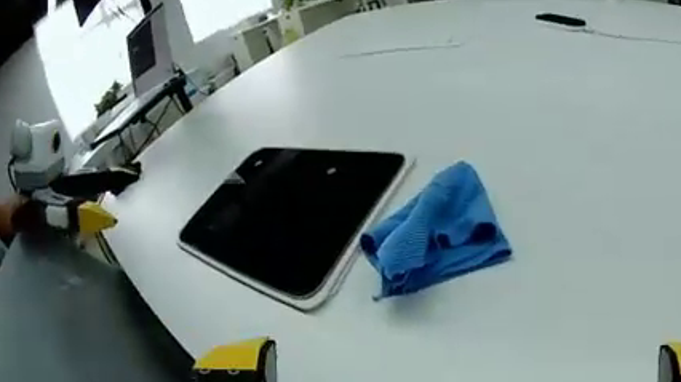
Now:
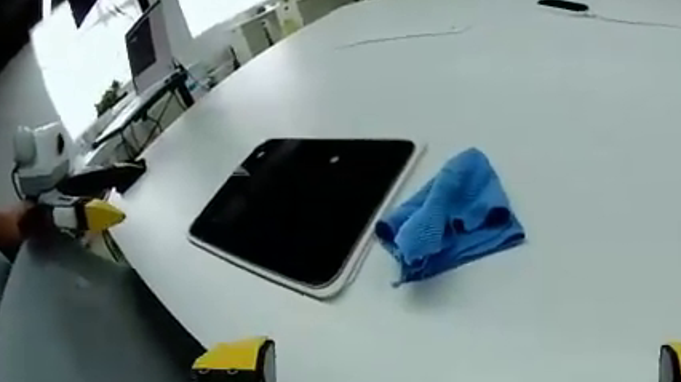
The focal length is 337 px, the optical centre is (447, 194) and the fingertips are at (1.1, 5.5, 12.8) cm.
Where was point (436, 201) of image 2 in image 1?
[421, 216]
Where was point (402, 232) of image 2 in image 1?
[384, 246]
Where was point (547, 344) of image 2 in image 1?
[532, 360]
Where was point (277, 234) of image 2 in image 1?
[266, 243]
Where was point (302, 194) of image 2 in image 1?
[293, 204]
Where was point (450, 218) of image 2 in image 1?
[434, 232]
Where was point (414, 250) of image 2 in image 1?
[396, 264]
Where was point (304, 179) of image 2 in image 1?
[300, 189]
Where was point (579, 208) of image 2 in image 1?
[568, 223]
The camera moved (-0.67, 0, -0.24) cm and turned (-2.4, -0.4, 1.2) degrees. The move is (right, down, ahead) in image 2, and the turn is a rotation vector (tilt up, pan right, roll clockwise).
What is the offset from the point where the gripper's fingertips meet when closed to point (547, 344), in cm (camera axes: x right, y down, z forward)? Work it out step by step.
Same point in image 1: (532, 360)
Lens distortion: too large to triangulate
Depth ≈ 15.8 cm
Right of the camera ≈ 5.2 cm
Down from the camera ≈ 7.8 cm
Offset = (right, down, depth) - fingertips = (5.2, 7.8, 15.8) - (1.1, 5.5, 12.8) = (4.1, 2.3, 3.0) cm
Between the fingers? no
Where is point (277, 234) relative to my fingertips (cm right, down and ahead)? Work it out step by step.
Same point in image 1: (266, 243)
Lens distortion: too large to triangulate
Depth ≈ 24.9 cm
Right of the camera ≈ -13.9 cm
Down from the camera ≈ 3.2 cm
Offset = (right, down, depth) - fingertips = (-13.9, 3.2, 24.9) - (1.1, 5.5, 12.8) = (-15.0, -2.3, 12.1) cm
Between the fingers? no
